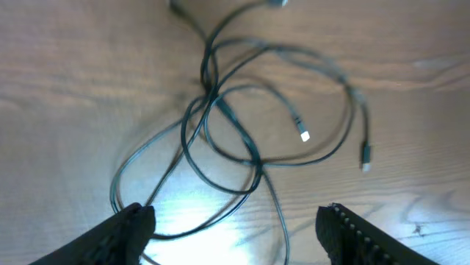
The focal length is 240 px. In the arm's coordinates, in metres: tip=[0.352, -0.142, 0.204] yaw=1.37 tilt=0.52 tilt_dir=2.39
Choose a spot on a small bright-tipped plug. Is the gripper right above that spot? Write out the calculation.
Small bright-tipped plug: at (366, 146)
Going straight down, the gripper lands at: (186, 156)
Gap right in the image: about 0.274 m
Gap up in the image: about 0.009 m
Image right, in the arm's axes = (cos(yaw), sin(yaw)) = (cos(1.37), sin(1.37)) = (0.199, 0.980)
Image up, in the arm's axes = (-sin(yaw), cos(yaw)) = (-0.980, 0.199)
Move = gap right * image right + gap up * image up = 0.274 * (0.199, 0.980) + 0.009 * (-0.980, 0.199) = (0.046, 0.270) m
Target = tip + move = (0.352, -0.142) + (0.046, 0.270) = (0.398, 0.128) m
Length of the move = sqrt(0.046^2 + 0.270^2) = 0.274 m
Lined up (within 0.02 m)? 0.274 >= 0.02, so no
